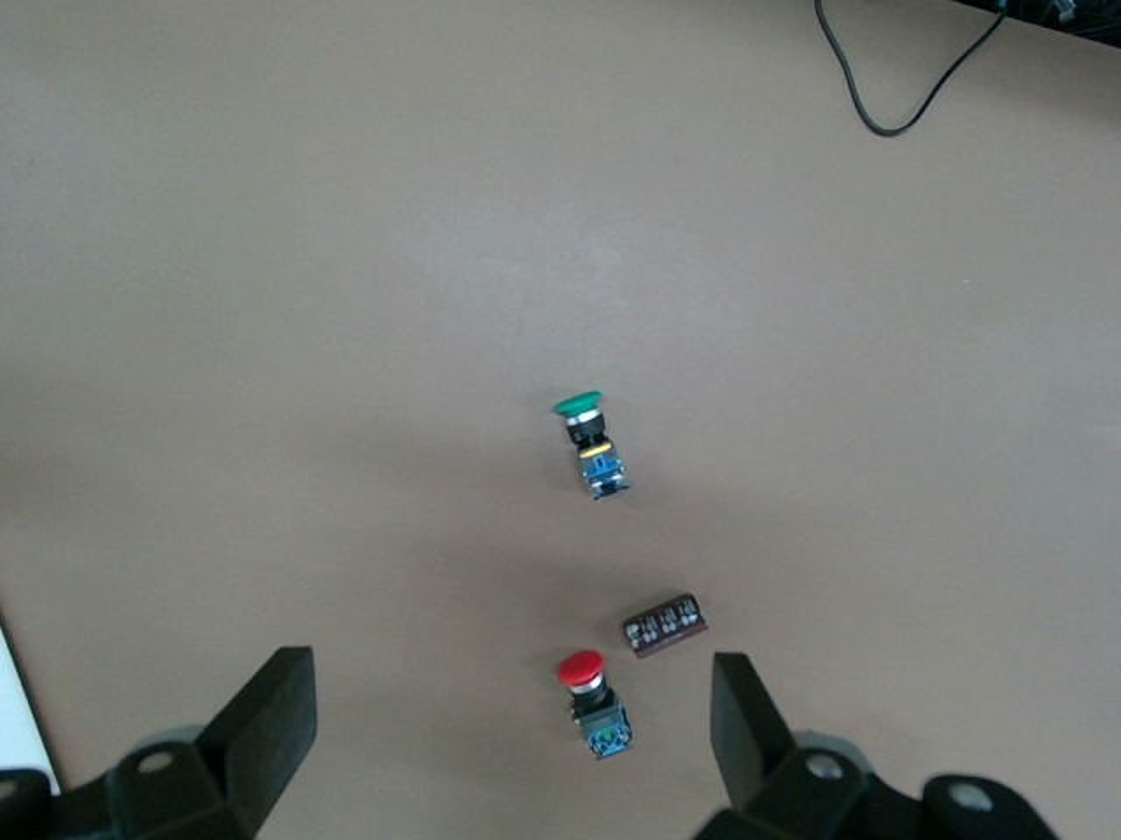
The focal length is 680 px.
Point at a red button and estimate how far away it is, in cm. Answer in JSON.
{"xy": [582, 665], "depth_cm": 53.9}
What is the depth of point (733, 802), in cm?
12.9
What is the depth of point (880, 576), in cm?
55.5
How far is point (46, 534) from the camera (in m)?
0.550
